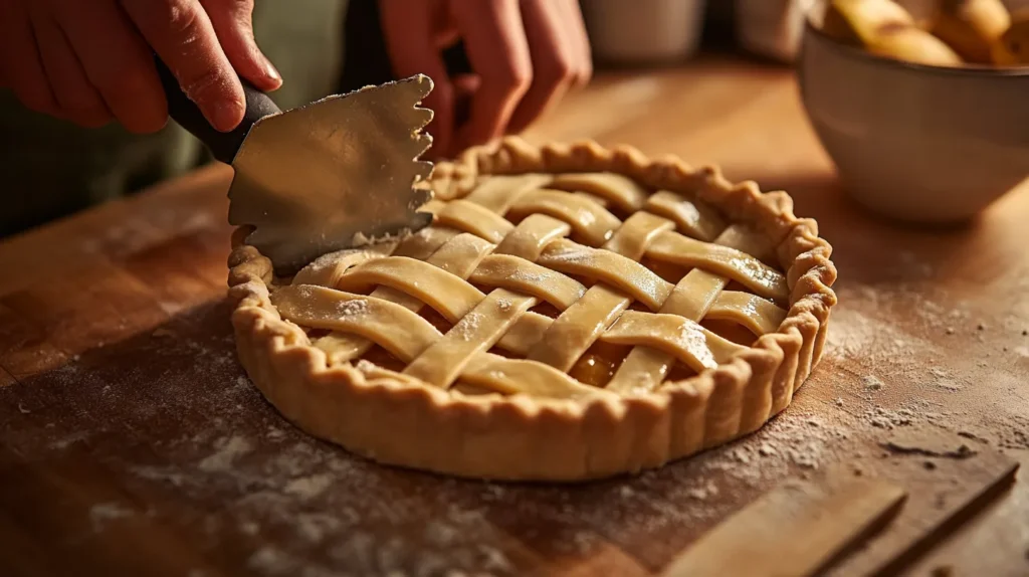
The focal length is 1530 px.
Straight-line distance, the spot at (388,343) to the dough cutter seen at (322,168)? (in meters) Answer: 0.087 meters.
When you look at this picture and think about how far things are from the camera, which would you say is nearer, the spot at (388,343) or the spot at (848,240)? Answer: The spot at (388,343).
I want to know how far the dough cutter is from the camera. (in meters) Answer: 0.629 meters.
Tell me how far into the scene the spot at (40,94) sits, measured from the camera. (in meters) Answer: 0.652 meters.
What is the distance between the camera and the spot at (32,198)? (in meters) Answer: 0.788 meters.
